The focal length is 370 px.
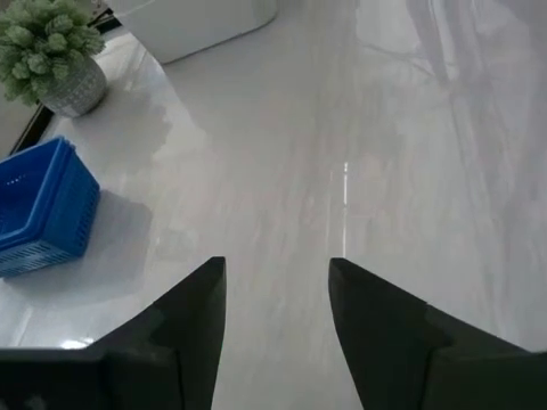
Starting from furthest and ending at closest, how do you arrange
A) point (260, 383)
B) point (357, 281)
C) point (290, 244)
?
point (290, 244), point (260, 383), point (357, 281)

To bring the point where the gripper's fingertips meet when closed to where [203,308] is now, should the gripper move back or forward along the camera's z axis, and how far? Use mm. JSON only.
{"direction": "back", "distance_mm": 38}

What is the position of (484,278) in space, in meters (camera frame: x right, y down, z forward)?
(0.114, 0.040, 0.207)

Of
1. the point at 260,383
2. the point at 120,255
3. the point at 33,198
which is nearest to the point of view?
the point at 260,383

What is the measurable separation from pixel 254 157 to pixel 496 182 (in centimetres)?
18.2

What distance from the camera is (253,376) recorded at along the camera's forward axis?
227 millimetres

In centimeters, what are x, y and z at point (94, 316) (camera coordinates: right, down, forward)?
(-15.3, 9.5, 30.1)

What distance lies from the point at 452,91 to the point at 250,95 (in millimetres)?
187

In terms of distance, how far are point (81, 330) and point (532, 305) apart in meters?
0.315

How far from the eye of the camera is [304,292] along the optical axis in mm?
244

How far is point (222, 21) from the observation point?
440mm

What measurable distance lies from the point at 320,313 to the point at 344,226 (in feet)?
0.205

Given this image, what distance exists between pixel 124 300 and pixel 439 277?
236 millimetres

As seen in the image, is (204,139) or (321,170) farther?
(204,139)

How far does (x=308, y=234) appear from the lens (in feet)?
0.875

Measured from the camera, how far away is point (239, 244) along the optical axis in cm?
28.4

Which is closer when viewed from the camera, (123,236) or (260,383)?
(260,383)

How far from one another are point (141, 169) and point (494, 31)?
0.340m

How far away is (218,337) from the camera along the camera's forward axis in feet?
0.289

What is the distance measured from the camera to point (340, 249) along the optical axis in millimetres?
251

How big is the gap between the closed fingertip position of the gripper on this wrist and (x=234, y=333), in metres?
0.155

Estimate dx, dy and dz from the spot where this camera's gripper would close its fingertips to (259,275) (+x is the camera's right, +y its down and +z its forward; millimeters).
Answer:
(-12, 30, 154)

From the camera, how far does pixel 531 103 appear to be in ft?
0.846

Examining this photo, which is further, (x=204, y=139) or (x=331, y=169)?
(x=204, y=139)

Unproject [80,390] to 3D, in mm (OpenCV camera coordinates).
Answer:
(-19, 18, 34)

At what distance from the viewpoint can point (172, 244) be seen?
0.310 m

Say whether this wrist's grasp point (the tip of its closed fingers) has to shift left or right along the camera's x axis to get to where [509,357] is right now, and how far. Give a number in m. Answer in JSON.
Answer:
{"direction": "right", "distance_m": 0.026}
